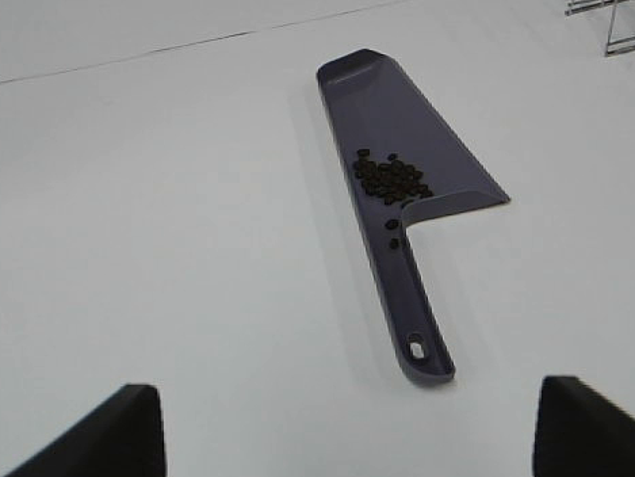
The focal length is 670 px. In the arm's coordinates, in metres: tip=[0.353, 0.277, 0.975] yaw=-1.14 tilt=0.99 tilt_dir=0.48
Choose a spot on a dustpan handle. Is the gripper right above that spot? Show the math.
Dustpan handle: at (419, 335)
Where the gripper would land: below the picture
Error right in the picture: about 0.033 m
Error up in the picture: about 0.152 m
Picture right, in the arm's axes = (cos(yaw), sin(yaw)) = (cos(-1.14), sin(-1.14)) = (0.418, -0.909)
Picture up, in the arm's axes = (-sin(yaw), cos(yaw)) = (0.909, 0.418)
Move = error right * picture right + error up * picture up = 0.033 * (0.418, -0.909) + 0.152 * (0.909, 0.418) = (0.152, 0.034) m
Goal = tip + move = (0.353, 0.277) + (0.152, 0.034) = (0.505, 0.311) m
Distance to move = sqrt(0.152^2 + 0.034^2) = 0.156 m
Lined up (within 0.02 m)? 0.156 >= 0.02, so no
